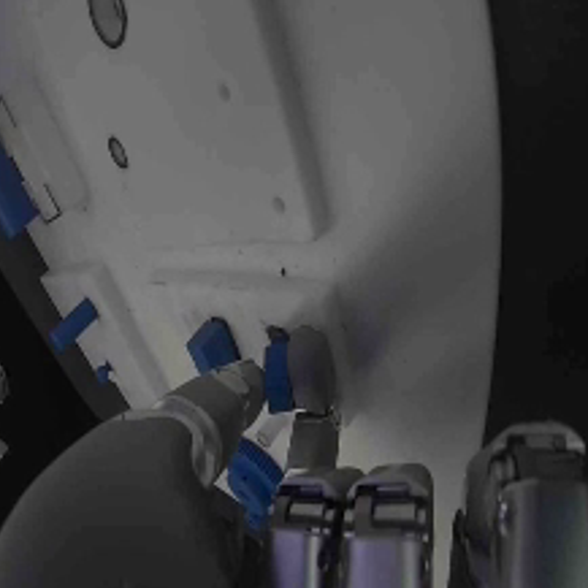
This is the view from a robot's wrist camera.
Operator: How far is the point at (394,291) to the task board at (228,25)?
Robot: about 76 millimetres
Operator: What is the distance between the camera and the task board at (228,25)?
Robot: about 92 millimetres
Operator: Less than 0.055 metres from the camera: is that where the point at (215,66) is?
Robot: no
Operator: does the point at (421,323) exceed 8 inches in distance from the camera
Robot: no
